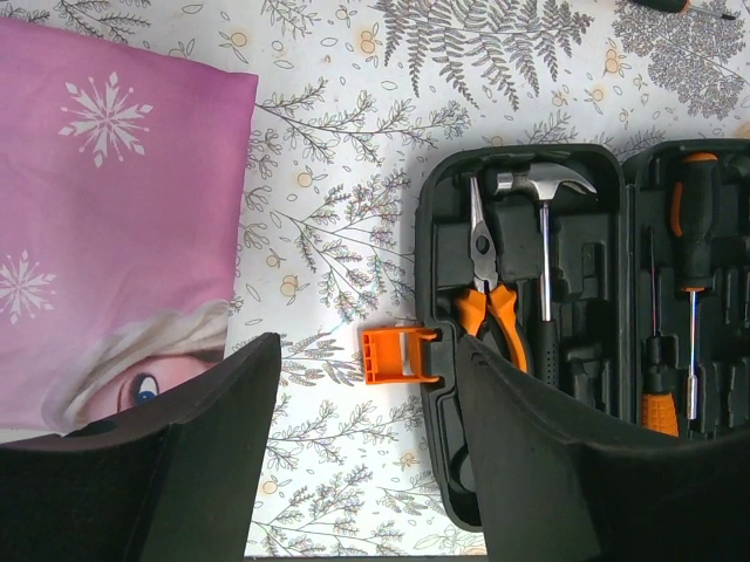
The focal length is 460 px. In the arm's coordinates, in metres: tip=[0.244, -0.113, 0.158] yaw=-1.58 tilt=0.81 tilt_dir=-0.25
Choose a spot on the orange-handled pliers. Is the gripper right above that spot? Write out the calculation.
Orange-handled pliers: pixel (472, 305)
Spot straight below the gripper: (314, 295)
Offset right in the picture ≈ 0.099 m
Offset up in the picture ≈ -0.006 m
Picture right, in the arm's axes = (cos(yaw), sin(yaw)) = (cos(-1.58), sin(-1.58)) = (-0.009, -1.000)
Picture up, in the arm's axes = (-sin(yaw), cos(yaw)) = (1.000, -0.009)
Move = offset right × picture right + offset up × picture up = 0.099 × (-0.009, -1.000) + (-0.006) × (1.000, -0.009) = (-0.007, -0.099) m
Target = tip + move = (0.244, -0.113) + (-0.007, -0.099) = (0.237, -0.212) m
Distance to move = √((-0.007)² + (-0.099)²) = 0.099 m
Lined up (within 0.02 m)? 0.099 ≥ 0.02, so no
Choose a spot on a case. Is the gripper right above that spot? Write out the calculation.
Case: pixel (602, 233)
Spot straight below the gripper: (314, 295)
Offset right in the picture ≈ 0.194 m
Offset up in the picture ≈ 0.041 m
Picture right, in the arm's axes = (cos(yaw), sin(yaw)) = (cos(-1.58), sin(-1.58)) = (-0.009, -1.000)
Picture up, in the arm's axes = (-sin(yaw), cos(yaw)) = (1.000, -0.009)
Move = offset right × picture right + offset up × picture up = 0.194 × (-0.009, -1.000) + 0.041 × (1.000, -0.009) = (0.039, -0.194) m
Target = tip + move = (0.244, -0.113) + (0.039, -0.194) = (0.283, -0.307) m
Distance to move = √(0.039² + (-0.194)²) = 0.198 m
Lined up (within 0.02 m)? 0.198 ≥ 0.02, so no
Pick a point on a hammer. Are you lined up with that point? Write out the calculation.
Hammer: pixel (543, 178)
Spot straight below the gripper: (314, 295)
Offset right in the picture ≈ 0.147 m
Offset up in the picture ≈ 0.076 m
Picture right, in the arm's axes = (cos(yaw), sin(yaw)) = (cos(-1.58), sin(-1.58)) = (-0.009, -1.000)
Picture up, in the arm's axes = (-sin(yaw), cos(yaw)) = (1.000, -0.009)
Move = offset right × picture right + offset up × picture up = 0.147 × (-0.009, -1.000) + 0.076 × (1.000, -0.009) = (0.075, -0.148) m
Target = tip + move = (0.244, -0.113) + (0.075, -0.148) = (0.319, -0.261) m
Distance to move = √(0.075² + (-0.148)²) = 0.166 m
Lined up (within 0.02 m)? 0.166 ≥ 0.02, so no
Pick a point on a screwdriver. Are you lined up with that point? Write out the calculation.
Screwdriver: pixel (694, 216)
Spot straight below the gripper: (314, 295)
Offset right in the picture ≈ 0.266 m
Offset up in the picture ≈ 0.053 m
Picture right, in the arm's axes = (cos(yaw), sin(yaw)) = (cos(-1.58), sin(-1.58)) = (-0.009, -1.000)
Picture up, in the arm's axes = (-sin(yaw), cos(yaw)) = (1.000, -0.009)
Move = offset right × picture right + offset up × picture up = 0.266 × (-0.009, -1.000) + 0.053 × (1.000, -0.009) = (0.051, -0.266) m
Target = tip + move = (0.244, -0.113) + (0.051, -0.266) = (0.295, -0.379) m
Distance to move = √(0.051² + (-0.266)²) = 0.271 m
Lined up (within 0.02 m)? 0.271 ≥ 0.02, so no
